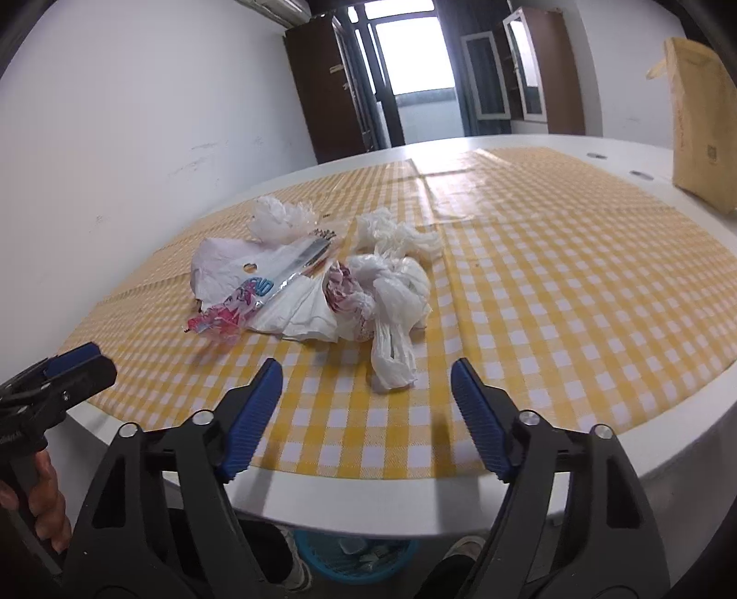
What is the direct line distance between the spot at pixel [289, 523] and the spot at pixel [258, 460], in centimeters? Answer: Approx. 4.1 cm.
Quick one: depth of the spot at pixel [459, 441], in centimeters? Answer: Approx. 11.2 cm.
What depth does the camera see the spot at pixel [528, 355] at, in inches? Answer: Approx. 5.5 in.
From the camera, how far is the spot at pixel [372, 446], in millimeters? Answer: Approx. 122 mm.
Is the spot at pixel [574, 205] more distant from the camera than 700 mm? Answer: Nope.
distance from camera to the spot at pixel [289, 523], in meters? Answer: Approx. 0.093 m.
